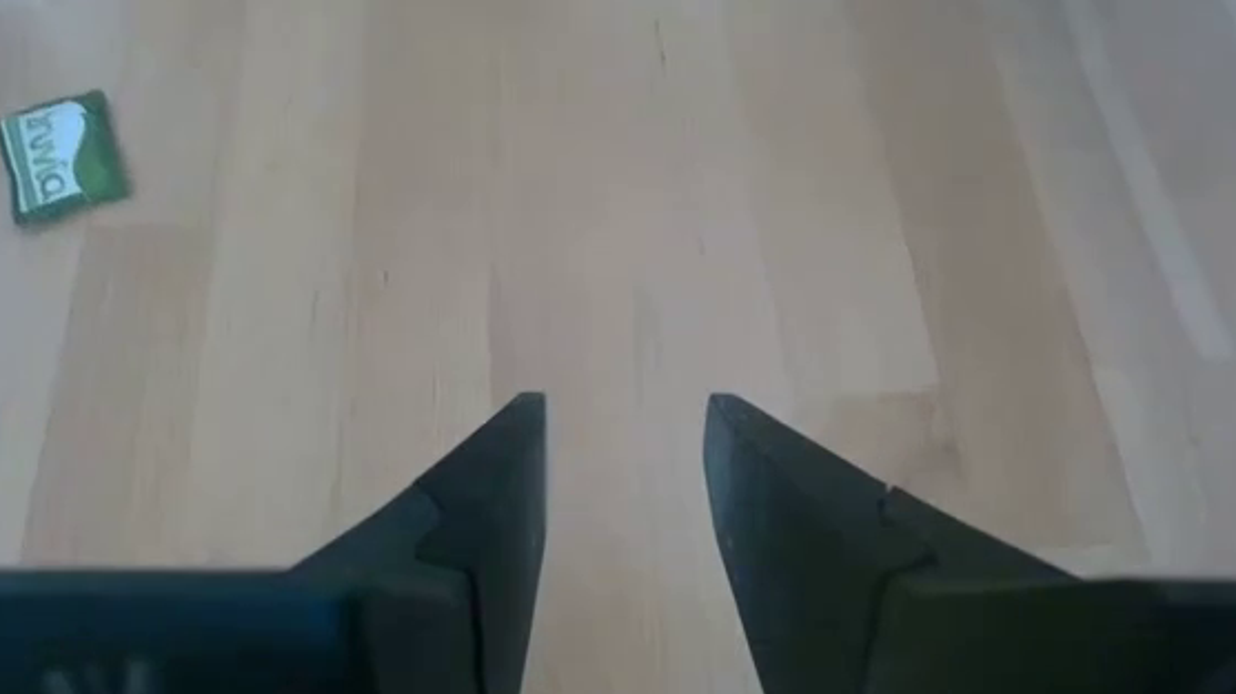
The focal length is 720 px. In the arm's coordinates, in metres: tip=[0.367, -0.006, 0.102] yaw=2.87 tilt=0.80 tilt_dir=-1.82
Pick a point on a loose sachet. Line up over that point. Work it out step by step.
Loose sachet: pixel (63, 156)
Where the gripper would land: (604, 543)
Offset right in the picture ≈ -0.192 m
Offset up in the picture ≈ 0.132 m
Picture right, in the arm's axes = (cos(yaw), sin(yaw)) = (cos(2.87), sin(2.87)) = (-0.963, 0.268)
Picture up, in the arm's axes = (-sin(yaw), cos(yaw)) = (-0.268, -0.963)
Move = offset right × picture right + offset up × picture up = -0.192 × (-0.963, 0.268) + 0.132 × (-0.268, -0.963) = (0.150, -0.179) m
Target = tip + move = (0.367, -0.006) + (0.150, -0.179) = (0.517, -0.185) m
Length of the move = √(0.150² + (-0.179)²) = 0.234 m
Lined up already (within 0.02 m)? 0.234 ≥ 0.02, so no
